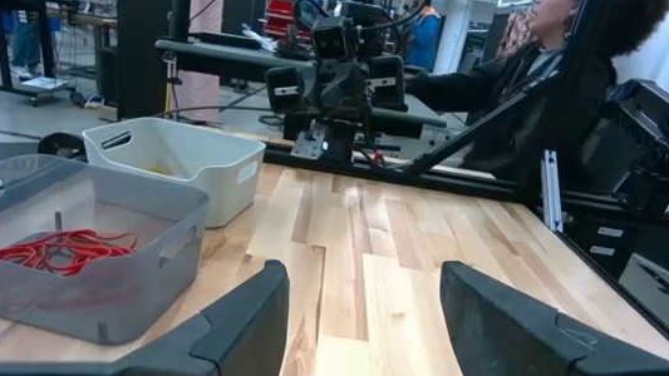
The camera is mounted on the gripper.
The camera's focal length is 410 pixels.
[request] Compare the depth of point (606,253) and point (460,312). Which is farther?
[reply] point (606,253)
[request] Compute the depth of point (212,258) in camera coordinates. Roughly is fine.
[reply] about 42 cm
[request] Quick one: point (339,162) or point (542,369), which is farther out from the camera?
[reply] point (339,162)
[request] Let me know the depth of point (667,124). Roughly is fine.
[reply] about 71 cm
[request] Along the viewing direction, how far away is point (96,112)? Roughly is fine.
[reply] about 406 cm
